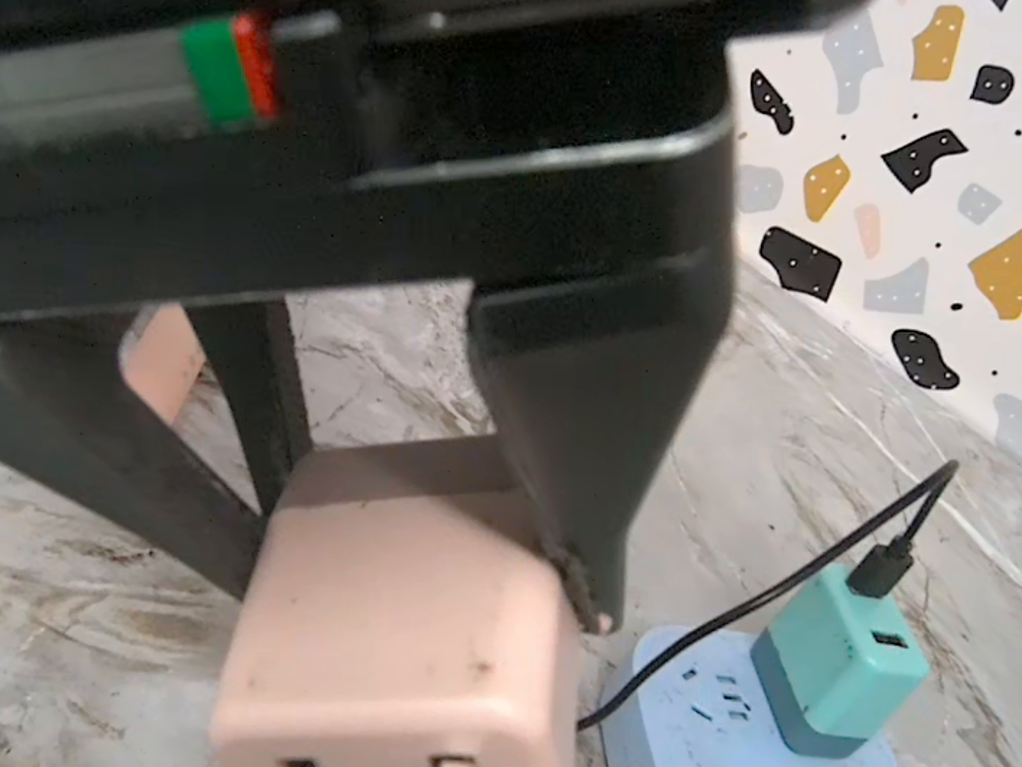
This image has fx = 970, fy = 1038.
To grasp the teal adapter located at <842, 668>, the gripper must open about five centimetres.
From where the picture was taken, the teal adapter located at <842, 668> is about twenty-nine centimetres away.
